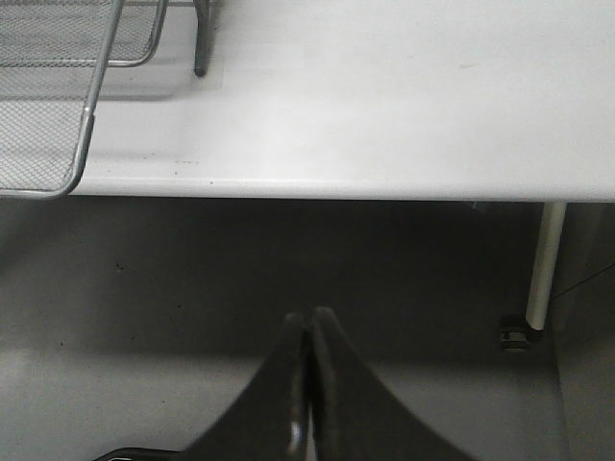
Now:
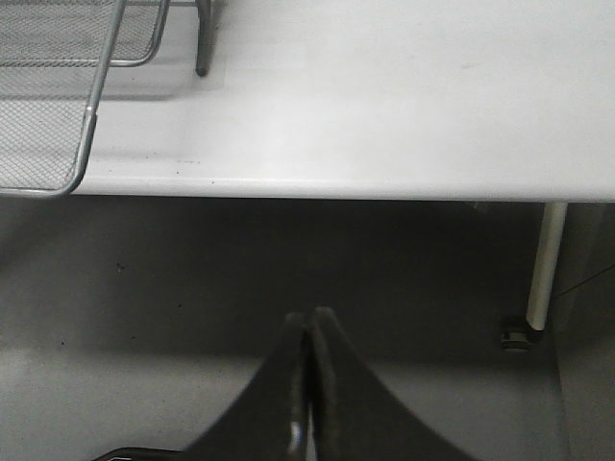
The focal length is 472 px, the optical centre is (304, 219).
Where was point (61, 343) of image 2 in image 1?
[60, 344]
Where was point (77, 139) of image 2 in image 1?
[75, 140]
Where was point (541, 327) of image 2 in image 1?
[540, 327]
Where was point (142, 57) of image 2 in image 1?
[140, 57]
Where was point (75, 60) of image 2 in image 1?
[73, 61]
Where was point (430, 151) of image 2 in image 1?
[430, 151]
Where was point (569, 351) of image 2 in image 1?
[568, 350]
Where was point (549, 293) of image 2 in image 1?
[548, 293]
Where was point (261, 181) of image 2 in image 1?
[260, 182]
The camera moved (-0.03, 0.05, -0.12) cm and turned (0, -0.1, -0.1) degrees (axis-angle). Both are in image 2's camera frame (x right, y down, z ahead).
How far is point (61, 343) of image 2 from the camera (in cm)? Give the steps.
Same point in image 1: (60, 344)
Lens distortion: small
With the camera's turn undone = (60, 344) rotated by (0, 0.1, 0.1) degrees = (61, 343)
Parallax in x = 61 - 61 = 0 px, too small to triangulate
Estimated depth ≈ 112.4 cm
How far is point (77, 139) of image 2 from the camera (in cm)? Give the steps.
Same point in image 1: (75, 140)
Lens distortion: small
With the camera's turn undone = (75, 140) rotated by (0, 0.1, 0.1) degrees = (76, 140)
Parallax in x = 76 - 77 = -1 px, too small to triangulate
Estimated depth ≈ 42.4 cm
